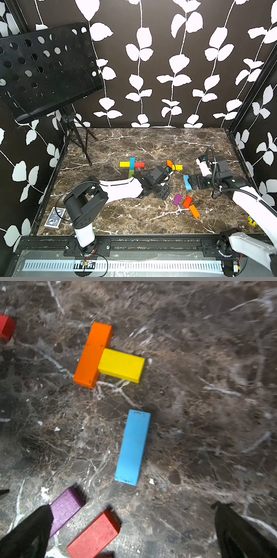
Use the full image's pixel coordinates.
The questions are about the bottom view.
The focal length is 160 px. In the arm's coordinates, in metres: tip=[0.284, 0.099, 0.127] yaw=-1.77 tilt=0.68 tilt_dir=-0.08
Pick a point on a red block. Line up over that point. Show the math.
Red block: pixel (94, 535)
Where the gripper would land: (140, 483)
Error right in the picture ≈ -0.054 m
Error up in the picture ≈ -0.054 m
Picture right, in the arm's axes = (cos(yaw), sin(yaw)) = (cos(-1.77), sin(-1.77)) = (-0.198, -0.980)
Picture up, in the arm's axes = (-sin(yaw), cos(yaw)) = (0.980, -0.198)
Move = error right × picture right + error up × picture up = -0.054 × (-0.198, -0.980) + (-0.054) × (0.980, -0.198) = (-0.042, 0.064) m
Goal = tip + move = (0.284, 0.099) + (-0.042, 0.064) = (0.242, 0.163) m
Distance to move = √((-0.042)² + 0.064²) = 0.077 m
Lined up before the move (within 0.02 m)? 0.077 ≥ 0.02, so no
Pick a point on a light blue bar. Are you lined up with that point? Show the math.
Light blue bar: pixel (133, 447)
Where the gripper would land: (140, 483)
Error right in the picture ≈ -0.008 m
Error up in the picture ≈ 0.042 m
Picture right, in the arm's axes = (cos(yaw), sin(yaw)) = (cos(-1.77), sin(-1.77)) = (-0.198, -0.980)
Picture up, in the arm's axes = (-sin(yaw), cos(yaw)) = (0.980, -0.198)
Move = error right × picture right + error up × picture up = -0.008 × (-0.198, -0.980) + 0.042 × (0.980, -0.198) = (0.043, 0.000) m
Goal = tip + move = (0.284, 0.099) + (0.043, 0.000) = (0.327, 0.099) m
Distance to move = √(0.043² + 0.000²) = 0.043 m
Lined up (within 0.02 m)? 0.043 ≥ 0.02, so no
